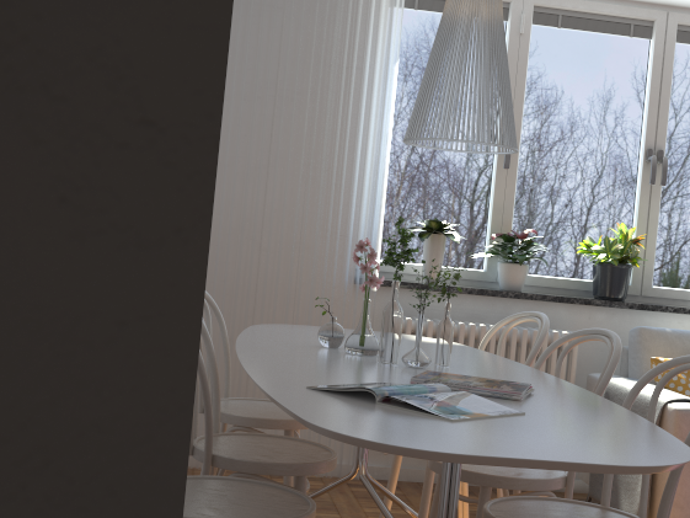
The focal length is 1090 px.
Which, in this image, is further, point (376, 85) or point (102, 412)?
point (376, 85)

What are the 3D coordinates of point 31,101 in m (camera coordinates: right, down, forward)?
(-0.09, -0.05, 0.32)

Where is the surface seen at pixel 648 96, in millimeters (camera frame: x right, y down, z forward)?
(1540, -824, 5519)

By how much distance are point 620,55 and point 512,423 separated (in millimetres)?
3731

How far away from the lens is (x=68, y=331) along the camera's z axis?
33 centimetres

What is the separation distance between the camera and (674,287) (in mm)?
5608

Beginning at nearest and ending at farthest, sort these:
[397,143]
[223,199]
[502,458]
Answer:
[502,458], [223,199], [397,143]

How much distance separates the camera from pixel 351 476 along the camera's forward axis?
357cm

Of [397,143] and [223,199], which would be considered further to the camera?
[397,143]

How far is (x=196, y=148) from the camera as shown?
329mm

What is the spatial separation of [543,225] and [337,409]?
3494mm

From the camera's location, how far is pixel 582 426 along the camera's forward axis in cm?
228

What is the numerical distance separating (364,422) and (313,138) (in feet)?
10.1

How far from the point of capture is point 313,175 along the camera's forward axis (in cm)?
498

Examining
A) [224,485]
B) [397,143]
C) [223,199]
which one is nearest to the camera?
[224,485]

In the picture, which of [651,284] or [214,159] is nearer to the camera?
[214,159]

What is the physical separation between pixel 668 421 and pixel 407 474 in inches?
54.9

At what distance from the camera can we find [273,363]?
2827mm

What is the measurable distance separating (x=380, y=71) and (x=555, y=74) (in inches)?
39.9

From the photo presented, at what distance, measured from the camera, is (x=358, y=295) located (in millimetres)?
5036

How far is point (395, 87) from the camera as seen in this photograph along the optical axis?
5.02 metres

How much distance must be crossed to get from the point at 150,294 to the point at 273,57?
4.71 m

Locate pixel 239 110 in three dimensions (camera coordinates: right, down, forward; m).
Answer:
(-0.48, -0.68, 4.95)
